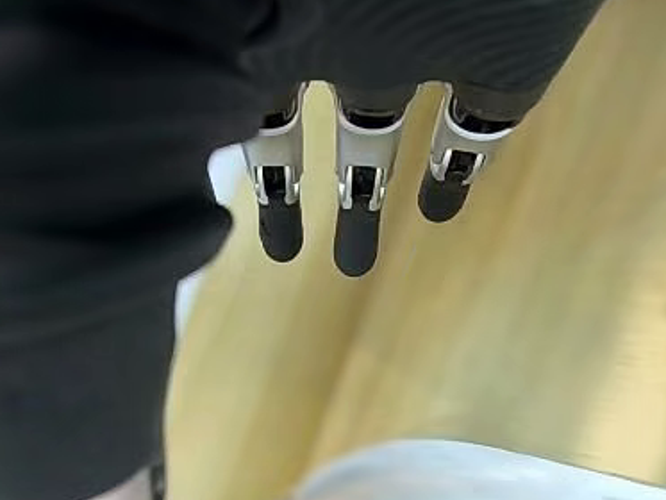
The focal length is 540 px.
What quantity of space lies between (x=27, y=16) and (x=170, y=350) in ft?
0.118

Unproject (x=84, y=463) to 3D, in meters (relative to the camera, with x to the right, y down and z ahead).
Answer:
(-0.026, 0.022, 0.054)

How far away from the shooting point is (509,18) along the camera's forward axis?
6.4 cm

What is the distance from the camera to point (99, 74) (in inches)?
1.64

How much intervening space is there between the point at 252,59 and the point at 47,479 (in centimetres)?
4.7

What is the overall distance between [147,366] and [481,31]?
5.5 cm

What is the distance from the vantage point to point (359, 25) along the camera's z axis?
0.063 m

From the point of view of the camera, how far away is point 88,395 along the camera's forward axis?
0.052 metres

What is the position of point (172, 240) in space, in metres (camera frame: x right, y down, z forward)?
(-0.016, -0.001, 0.053)

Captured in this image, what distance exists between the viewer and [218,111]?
53 mm

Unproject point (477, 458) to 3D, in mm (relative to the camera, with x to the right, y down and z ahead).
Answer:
(37, 54, 138)

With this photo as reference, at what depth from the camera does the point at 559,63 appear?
0.078 meters

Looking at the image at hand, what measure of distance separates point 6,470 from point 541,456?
0.112 m

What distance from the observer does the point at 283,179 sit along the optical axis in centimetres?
13.4

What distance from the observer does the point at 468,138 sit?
11.4 centimetres

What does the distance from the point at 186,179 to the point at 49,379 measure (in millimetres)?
23

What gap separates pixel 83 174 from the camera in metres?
0.045

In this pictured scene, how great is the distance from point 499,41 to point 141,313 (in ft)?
0.174
